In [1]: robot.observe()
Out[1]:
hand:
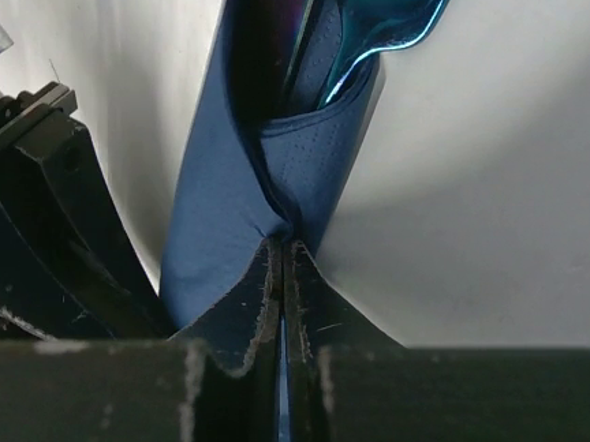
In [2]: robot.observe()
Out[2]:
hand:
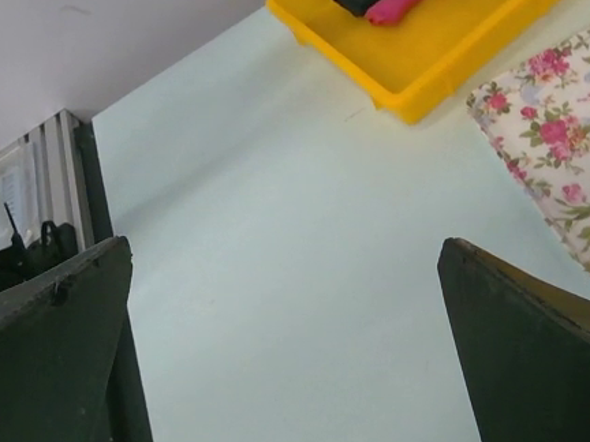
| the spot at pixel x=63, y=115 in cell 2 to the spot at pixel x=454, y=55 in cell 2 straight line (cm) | 57.4 |
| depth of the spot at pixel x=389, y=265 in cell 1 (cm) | 13.1 |
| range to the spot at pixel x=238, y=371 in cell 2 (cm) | 49.9 |
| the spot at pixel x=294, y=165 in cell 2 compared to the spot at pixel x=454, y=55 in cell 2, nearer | spot at pixel x=454, y=55 in cell 2 |
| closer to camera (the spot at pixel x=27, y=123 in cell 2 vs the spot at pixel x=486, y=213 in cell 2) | spot at pixel x=486, y=213 in cell 2 |
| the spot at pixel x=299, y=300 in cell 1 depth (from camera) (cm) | 9.9 |
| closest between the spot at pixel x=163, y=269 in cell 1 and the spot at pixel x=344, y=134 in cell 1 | spot at pixel x=344, y=134 in cell 1 |
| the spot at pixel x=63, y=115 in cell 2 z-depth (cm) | 77.9 |
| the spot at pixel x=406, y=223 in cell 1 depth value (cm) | 12.2 |
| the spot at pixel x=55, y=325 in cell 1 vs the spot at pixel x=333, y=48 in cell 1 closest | spot at pixel x=333, y=48 in cell 1 |
